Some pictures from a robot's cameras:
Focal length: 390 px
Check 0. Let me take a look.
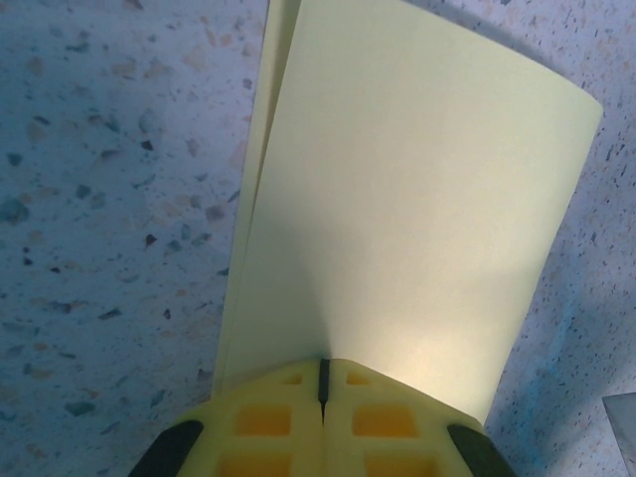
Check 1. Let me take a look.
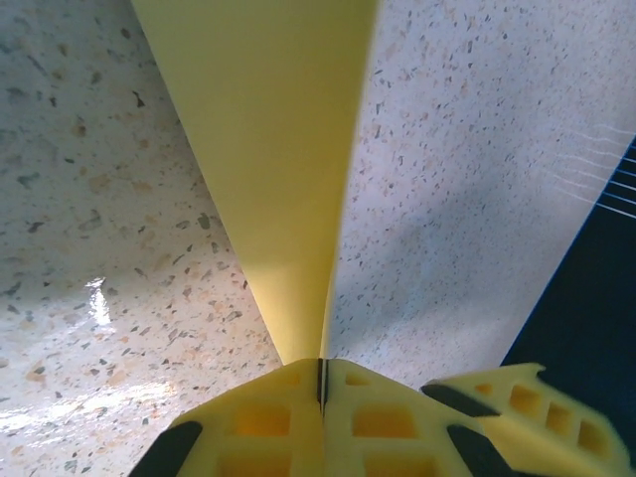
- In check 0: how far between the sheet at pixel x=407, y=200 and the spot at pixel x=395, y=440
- It comes to 0.053 metres.
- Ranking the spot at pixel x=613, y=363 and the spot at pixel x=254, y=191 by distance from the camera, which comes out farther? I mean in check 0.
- The spot at pixel x=613, y=363 is the more distant one.
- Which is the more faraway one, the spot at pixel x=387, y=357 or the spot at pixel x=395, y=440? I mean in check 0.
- That would be the spot at pixel x=387, y=357.
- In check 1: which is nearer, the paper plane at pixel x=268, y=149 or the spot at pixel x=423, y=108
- Pretty sure it's the paper plane at pixel x=268, y=149.
